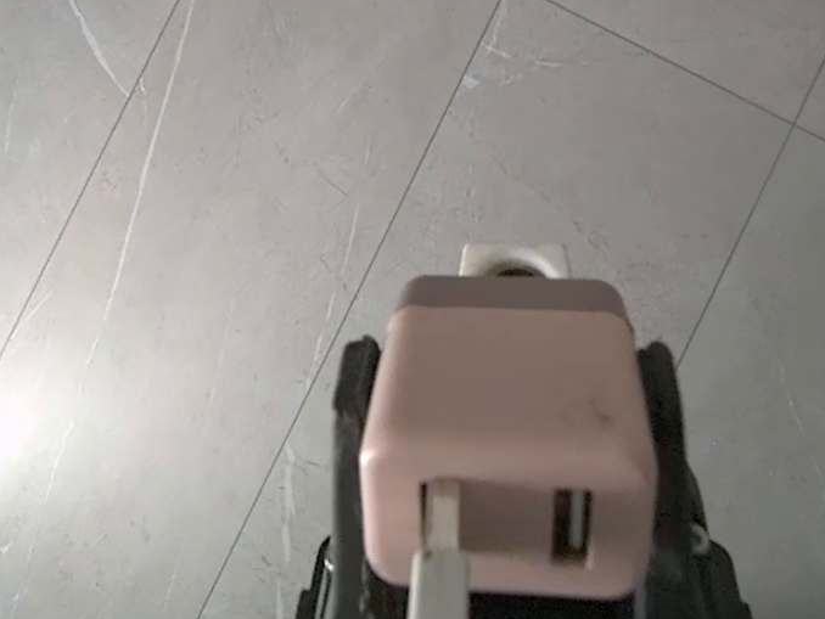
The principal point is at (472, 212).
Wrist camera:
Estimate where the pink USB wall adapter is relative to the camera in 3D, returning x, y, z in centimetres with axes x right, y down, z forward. [0.8, 2.9, 10.7]
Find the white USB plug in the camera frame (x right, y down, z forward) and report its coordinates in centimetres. [-0.1, 3.9, 8.9]
